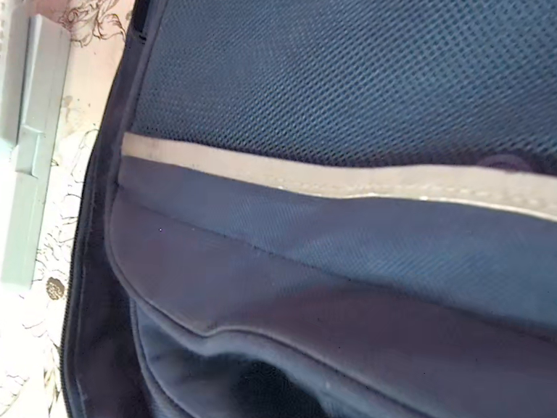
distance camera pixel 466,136 98 millimetres
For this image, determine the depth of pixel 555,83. 90 millimetres
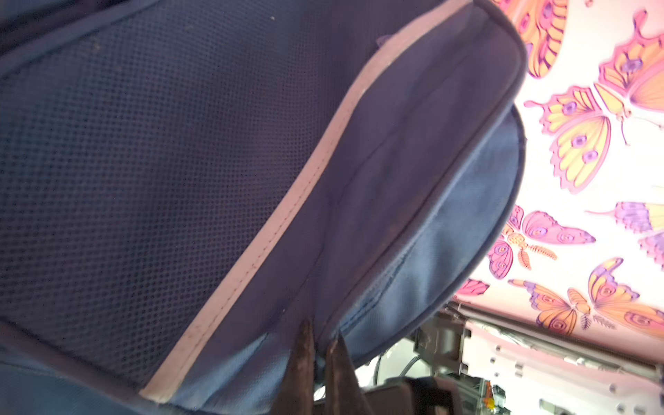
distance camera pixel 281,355 103 millimetres
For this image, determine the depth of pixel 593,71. 390 millimetres
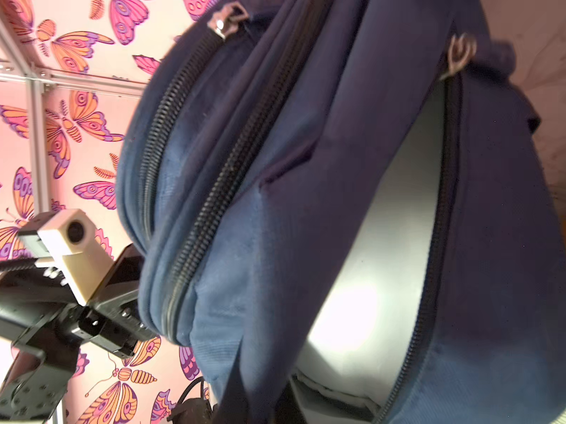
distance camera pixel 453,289 103 millimetres
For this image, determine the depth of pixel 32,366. 228 millimetres
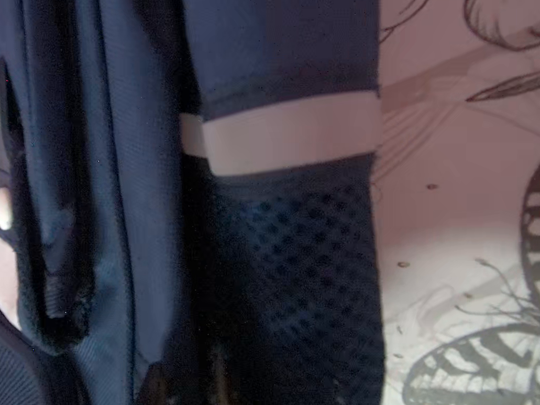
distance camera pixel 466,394 128 millimetres
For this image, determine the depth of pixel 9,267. 104 millimetres
